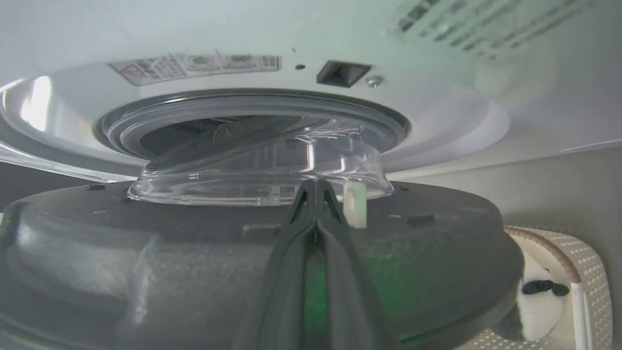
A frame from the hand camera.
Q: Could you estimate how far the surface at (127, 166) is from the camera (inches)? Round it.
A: 13 inches
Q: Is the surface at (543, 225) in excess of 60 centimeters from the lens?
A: no
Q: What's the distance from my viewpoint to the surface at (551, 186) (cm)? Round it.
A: 40 centimeters
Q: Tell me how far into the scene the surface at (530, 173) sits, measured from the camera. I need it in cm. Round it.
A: 43 centimeters
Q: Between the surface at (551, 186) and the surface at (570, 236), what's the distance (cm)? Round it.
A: 9 centimeters
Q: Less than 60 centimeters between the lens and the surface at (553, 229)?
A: yes
